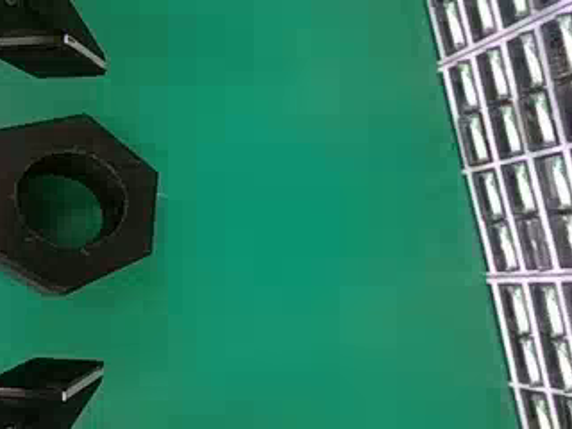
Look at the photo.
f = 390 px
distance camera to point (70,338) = 0.236 m
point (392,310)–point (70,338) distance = 0.317 m
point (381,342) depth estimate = 0.408 m
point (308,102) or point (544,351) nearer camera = point (308,102)
